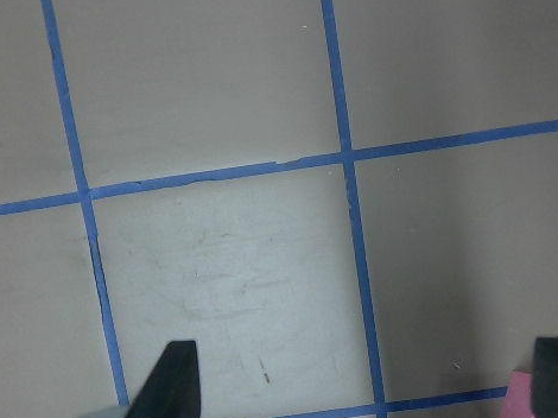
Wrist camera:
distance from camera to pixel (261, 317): 0.512 m.
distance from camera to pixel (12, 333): 0.533 m.
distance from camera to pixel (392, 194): 0.488 m.
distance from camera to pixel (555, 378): 0.124 m.
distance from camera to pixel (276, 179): 0.496 m.
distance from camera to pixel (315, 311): 0.507 m.
